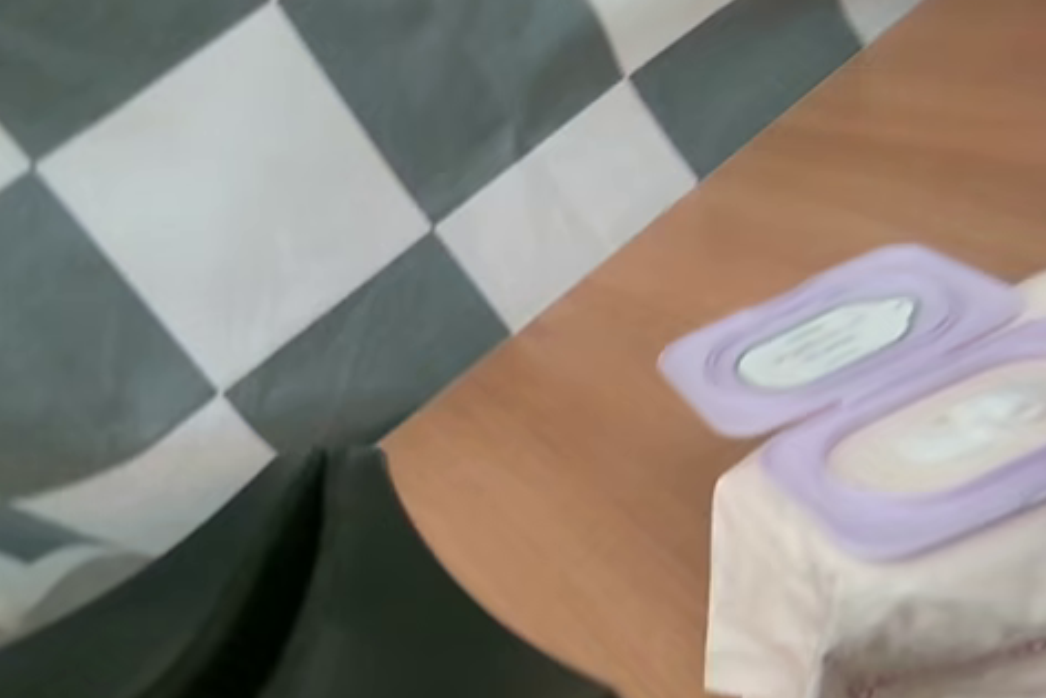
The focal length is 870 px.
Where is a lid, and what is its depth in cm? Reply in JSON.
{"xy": [891, 309], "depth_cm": 30.3}
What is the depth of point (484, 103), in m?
0.515
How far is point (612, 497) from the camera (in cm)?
38.7
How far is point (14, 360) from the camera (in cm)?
45.2
